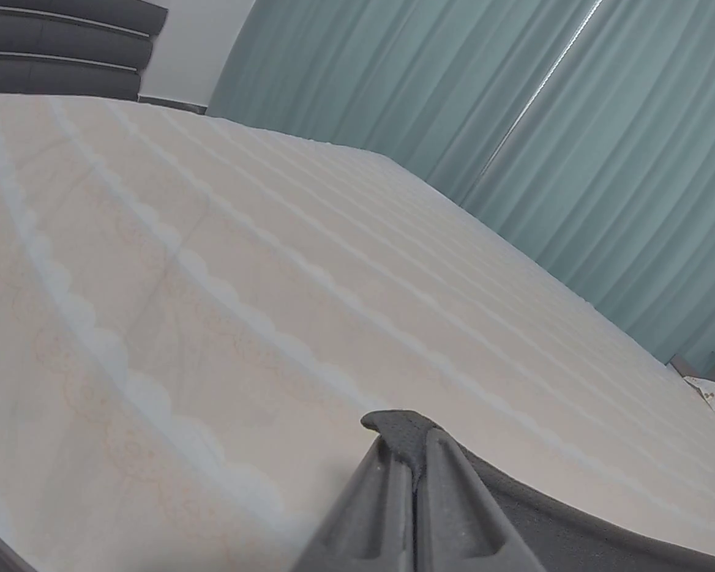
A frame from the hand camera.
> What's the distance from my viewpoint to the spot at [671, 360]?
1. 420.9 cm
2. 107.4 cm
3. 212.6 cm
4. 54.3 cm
2
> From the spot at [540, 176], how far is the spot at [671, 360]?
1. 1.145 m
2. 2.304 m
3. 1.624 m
1
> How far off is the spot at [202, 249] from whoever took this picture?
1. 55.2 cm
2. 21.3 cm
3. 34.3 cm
2
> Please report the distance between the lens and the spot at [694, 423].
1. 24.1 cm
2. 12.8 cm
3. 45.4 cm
3
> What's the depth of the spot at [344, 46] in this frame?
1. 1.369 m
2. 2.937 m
1
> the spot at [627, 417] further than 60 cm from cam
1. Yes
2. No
2
